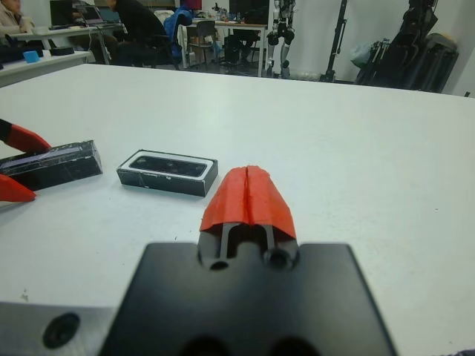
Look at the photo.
What would a ruler say the box at (177, 173) is, lengthwise (cm)? Round it. 11 centimeters
Report the depth value at the box at (177, 173). Measure in cm. Round it. 24 centimeters
